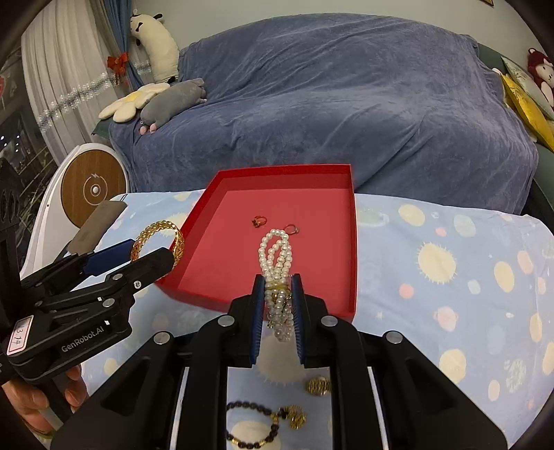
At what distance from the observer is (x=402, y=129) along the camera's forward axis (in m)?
0.574

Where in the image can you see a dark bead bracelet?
(249, 426)

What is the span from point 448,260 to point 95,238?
714 millimetres

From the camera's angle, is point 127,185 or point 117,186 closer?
point 117,186

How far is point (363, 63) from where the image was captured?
748mm

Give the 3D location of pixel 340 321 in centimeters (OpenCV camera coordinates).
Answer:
(2.5, 3.9, 7.7)

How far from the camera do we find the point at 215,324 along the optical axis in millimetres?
75

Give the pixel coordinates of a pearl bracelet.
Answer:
[275, 251]

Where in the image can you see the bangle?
(156, 227)

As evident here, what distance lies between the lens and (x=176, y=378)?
0.177 feet

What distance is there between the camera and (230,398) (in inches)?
6.53

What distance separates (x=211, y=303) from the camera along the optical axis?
8.57 inches

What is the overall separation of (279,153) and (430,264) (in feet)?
2.119

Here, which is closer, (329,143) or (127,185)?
(329,143)

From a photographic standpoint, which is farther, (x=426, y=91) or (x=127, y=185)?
(x=127, y=185)

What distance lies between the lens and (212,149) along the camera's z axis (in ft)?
2.718

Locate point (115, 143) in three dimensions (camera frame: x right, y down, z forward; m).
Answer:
(-0.958, -0.482, 0.921)

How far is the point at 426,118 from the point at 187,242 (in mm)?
817

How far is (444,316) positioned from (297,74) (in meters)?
1.095

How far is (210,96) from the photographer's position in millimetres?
1114

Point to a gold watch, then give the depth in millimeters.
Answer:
[319,385], 164 millimeters
